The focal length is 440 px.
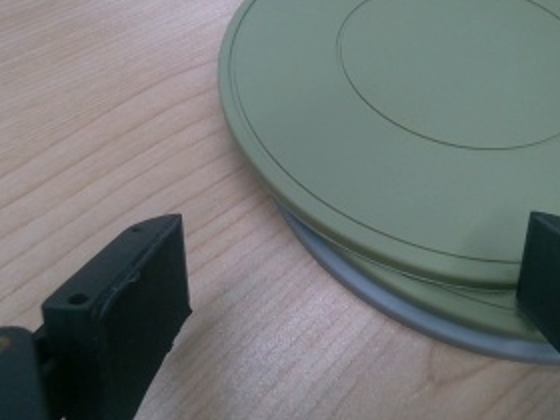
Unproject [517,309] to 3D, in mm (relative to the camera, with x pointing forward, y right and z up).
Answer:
(100, 57, -24)

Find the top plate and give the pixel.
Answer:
(465, 123)

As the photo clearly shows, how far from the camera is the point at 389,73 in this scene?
126 mm

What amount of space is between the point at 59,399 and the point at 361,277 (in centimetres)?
7.1

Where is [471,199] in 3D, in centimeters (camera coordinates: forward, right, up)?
(9.8, 4.5, 0.3)

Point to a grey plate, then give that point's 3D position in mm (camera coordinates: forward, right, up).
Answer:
[425, 323], at (104, 36, -28)

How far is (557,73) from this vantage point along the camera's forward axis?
0.12 m

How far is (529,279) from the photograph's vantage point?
0.08 metres

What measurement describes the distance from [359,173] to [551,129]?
0.174 ft

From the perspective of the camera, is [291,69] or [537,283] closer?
[537,283]

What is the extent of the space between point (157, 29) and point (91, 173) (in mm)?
72

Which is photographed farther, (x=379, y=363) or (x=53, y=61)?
(x=53, y=61)

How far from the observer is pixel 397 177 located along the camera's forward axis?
10.2cm

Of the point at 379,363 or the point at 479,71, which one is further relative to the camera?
the point at 479,71

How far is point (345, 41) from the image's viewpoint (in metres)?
0.14

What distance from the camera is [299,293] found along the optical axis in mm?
114

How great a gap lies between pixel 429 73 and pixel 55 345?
0.12 m

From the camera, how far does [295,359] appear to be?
10.5cm

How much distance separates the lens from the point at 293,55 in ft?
0.43
